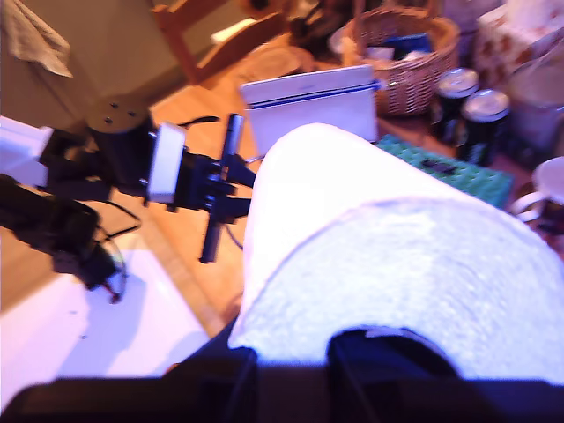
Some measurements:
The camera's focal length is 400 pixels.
[INFO] viewer distance to the spot at column 237, row 332: 9.2 cm
[INFO] camera depth of the spot at column 533, row 51: 63.3 cm
[INFO] estimated depth of the spot at column 103, row 317: 62.0 cm
[INFO] which farther the spot at column 478, row 70 or the spot at column 262, row 35: the spot at column 262, row 35
[INFO] nearer of the spot at column 159, row 140 and the spot at column 114, row 370: the spot at column 159, row 140
[INFO] the spot at column 262, row 35 to the spot at column 159, row 140 straight line: 76.5 cm
